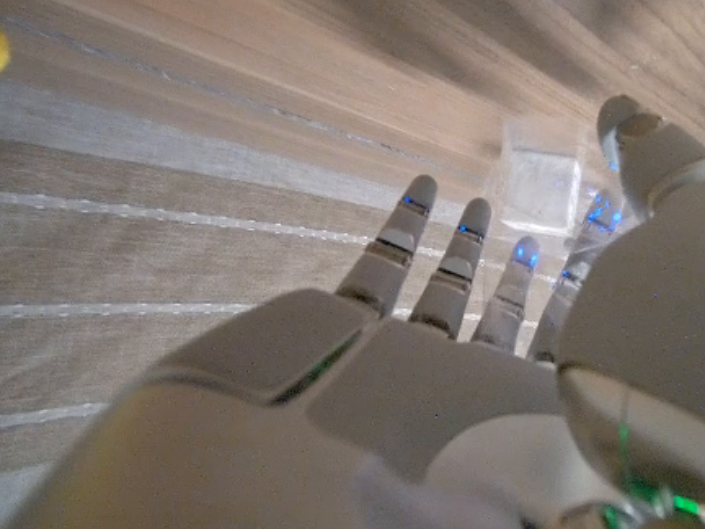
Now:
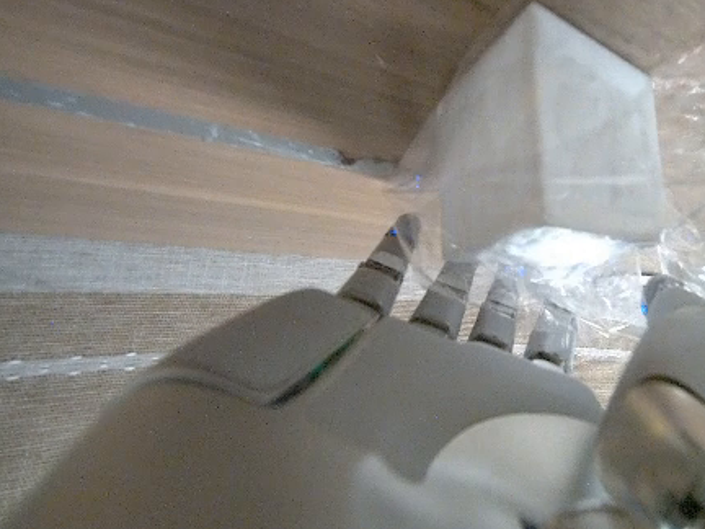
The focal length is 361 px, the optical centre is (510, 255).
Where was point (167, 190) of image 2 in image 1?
[399, 167]
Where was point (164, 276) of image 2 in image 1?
[336, 187]
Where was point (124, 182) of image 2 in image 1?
[389, 163]
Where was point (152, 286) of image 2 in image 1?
[331, 192]
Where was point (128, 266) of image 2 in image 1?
[321, 179]
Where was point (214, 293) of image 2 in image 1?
[358, 201]
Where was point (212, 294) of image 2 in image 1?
[357, 202]
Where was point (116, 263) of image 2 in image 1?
[317, 176]
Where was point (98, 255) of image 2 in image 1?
[309, 170]
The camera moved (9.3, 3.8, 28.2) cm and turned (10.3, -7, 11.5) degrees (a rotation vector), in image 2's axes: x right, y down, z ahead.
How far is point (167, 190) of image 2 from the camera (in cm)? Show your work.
Match in image 1: (399, 167)
Lens distortion: small
Corrected for the turn = (399, 167) rotated by (-10.3, 7, -11.5) degrees = (439, 253)
Parallax in x = 439 - 167 = 272 px
Pixels from centre = 439 - 510 = -71 px
Depth = (focal length * move right - pixels from centre * move ahead) / parallax = (361 * 9.3 - (-71) * 28.2) / 272 = (3357.3 - (-2002.2)) / 272 = 5359.5 / 272 = 19.7 cm
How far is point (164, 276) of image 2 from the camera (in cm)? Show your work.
Match in image 1: (336, 187)
Lens distortion: small
Corrected for the turn = (336, 187) rotated by (-10.3, 7, -11.5) degrees = (386, 284)
Parallax in x = 386 - 164 = 222 px
Pixels from centre = 386 - 510 = -124 px
Depth = (focal length * move right - pixels from centre * move ahead) / parallax = (361 * 9.3 - (-124) * 28.2) / 222 = (3357.3 - (-3496.8)) / 222 = 6854.1 / 222 = 30.9 cm
